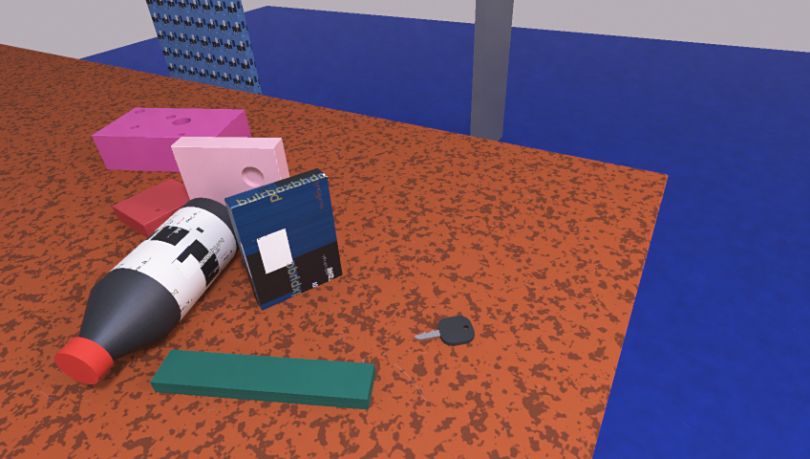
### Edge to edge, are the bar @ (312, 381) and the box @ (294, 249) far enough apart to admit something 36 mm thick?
yes

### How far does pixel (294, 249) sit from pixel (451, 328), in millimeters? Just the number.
133

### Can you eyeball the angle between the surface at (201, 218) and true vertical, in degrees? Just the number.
65

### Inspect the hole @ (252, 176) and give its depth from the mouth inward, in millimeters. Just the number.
6

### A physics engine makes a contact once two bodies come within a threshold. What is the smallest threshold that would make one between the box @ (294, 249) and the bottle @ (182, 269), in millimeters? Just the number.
31

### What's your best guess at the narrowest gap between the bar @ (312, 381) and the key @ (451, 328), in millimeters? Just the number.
40

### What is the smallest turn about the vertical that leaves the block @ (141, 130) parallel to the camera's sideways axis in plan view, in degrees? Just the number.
8

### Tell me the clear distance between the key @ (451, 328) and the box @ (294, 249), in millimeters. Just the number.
94

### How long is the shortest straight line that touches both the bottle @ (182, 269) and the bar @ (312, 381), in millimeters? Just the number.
11

